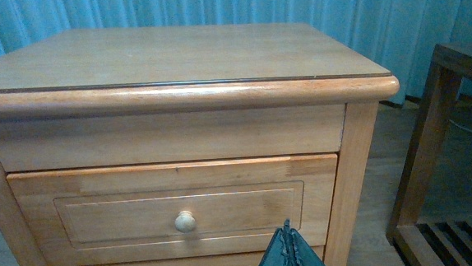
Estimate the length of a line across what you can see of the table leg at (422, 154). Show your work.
True span: about 6.0 cm
Opposite edges: (408, 151), (435, 158)
Apparent span = sqrt((435 - 408)^2 + (158 - 151)^2) = 28 px
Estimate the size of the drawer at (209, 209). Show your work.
True span: about 37.4 cm
Opposite edges: (27, 220), (330, 202)
Apparent span = sqrt((330 - 27)^2 + (220 - 202)^2) = 304 px
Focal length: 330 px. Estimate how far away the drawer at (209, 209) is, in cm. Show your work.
Distance = focal length * true span / apparent span = 330 * 37.4 / 304 = 40.6 cm
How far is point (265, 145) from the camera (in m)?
0.373
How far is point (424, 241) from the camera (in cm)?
75.8
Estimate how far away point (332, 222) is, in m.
0.450
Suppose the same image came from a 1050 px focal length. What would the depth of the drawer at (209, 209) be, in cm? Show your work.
Distance = focal length * true span / apparent span = 1050 * 37.4 / 304 = 129.2 cm
